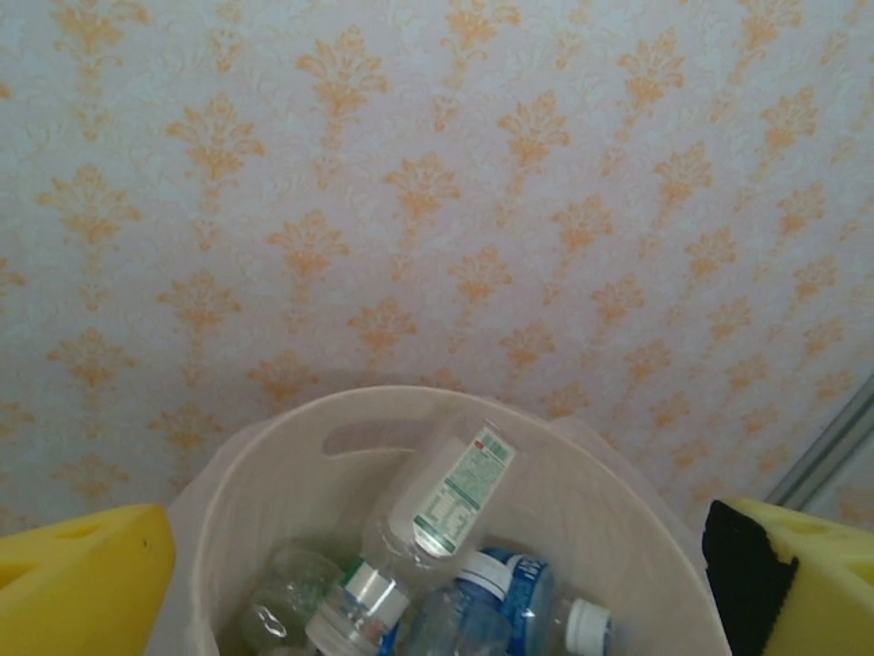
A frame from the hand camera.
(1) With a gradient filter shading the lower part of the frame, which of the orange-patterned wallpaper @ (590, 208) or the blue-labelled bottle @ (551, 625) receives heavier shading?
Solution: the blue-labelled bottle
(2) If the robot's rightward approach in the camera view was meant to end in line with the orange-patterned wallpaper, which error did it make, overshot or stopped short?
Solution: stopped short
(3) Ranked by vertical place in the image, with rank 1 nearest the top edge, which of the white cap @ (590, 625) or the orange-patterned wallpaper has the lower-numbered rank?
Solution: the orange-patterned wallpaper
